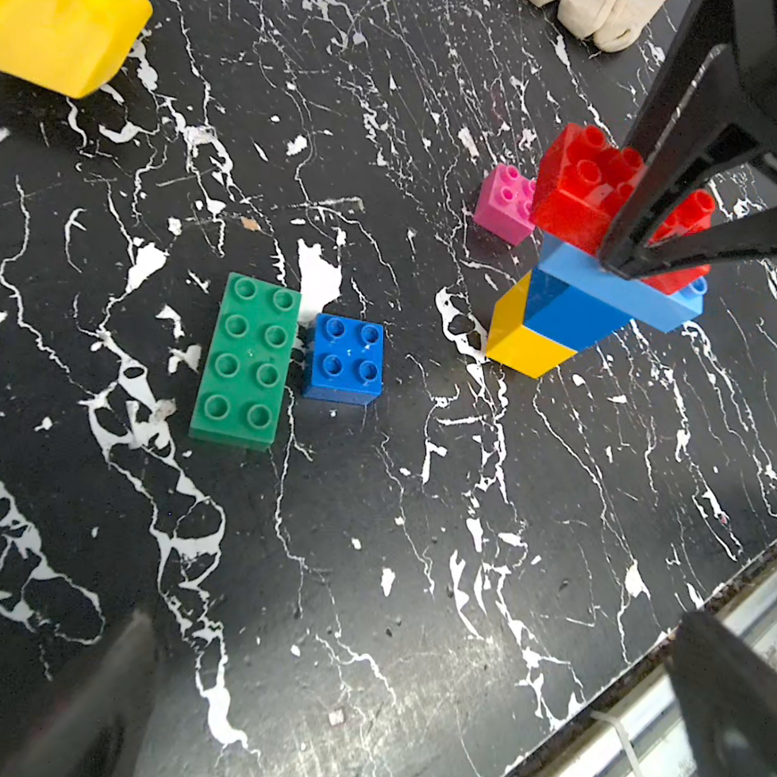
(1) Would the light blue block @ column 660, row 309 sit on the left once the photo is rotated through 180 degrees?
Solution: yes
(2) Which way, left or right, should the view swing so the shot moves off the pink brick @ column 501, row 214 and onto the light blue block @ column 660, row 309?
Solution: right
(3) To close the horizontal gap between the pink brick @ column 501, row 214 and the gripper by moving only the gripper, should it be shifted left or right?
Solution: right
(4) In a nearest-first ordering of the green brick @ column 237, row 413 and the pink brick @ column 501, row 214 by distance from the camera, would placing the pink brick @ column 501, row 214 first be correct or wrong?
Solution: wrong
